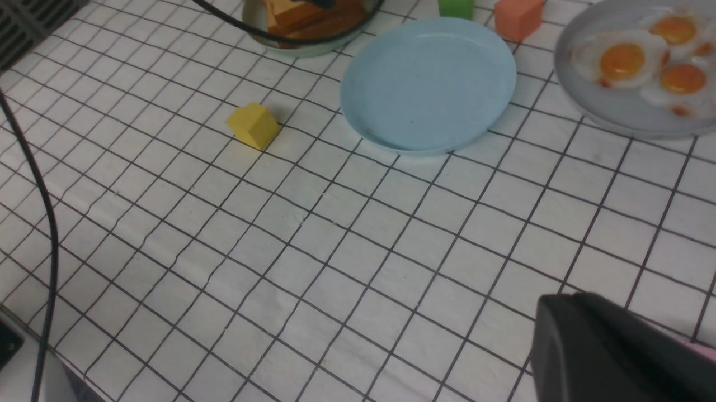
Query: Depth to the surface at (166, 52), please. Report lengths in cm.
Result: 70.3 centimeters
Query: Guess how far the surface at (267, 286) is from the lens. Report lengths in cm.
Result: 47.8 centimeters
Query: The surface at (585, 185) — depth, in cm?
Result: 45.8 centimeters
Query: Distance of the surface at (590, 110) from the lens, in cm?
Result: 49.1 centimeters
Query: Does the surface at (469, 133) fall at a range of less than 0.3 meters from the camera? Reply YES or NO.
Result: NO
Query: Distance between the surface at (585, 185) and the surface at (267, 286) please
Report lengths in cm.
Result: 30.7 centimeters
